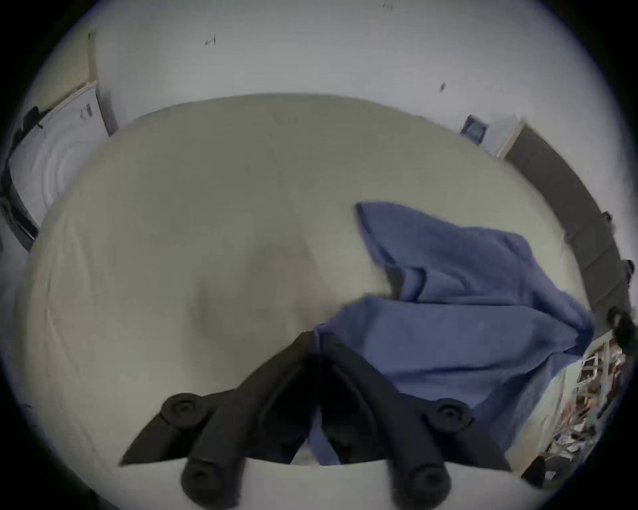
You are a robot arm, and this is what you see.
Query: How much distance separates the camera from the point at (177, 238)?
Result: roughly 5.4 in
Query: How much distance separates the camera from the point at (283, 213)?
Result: roughly 6.4 in
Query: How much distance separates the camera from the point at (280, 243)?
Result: roughly 5.7 in
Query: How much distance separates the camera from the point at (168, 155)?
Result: roughly 8.8 in
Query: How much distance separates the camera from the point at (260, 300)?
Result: roughly 4.7 in
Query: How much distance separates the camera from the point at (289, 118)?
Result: roughly 12.8 in
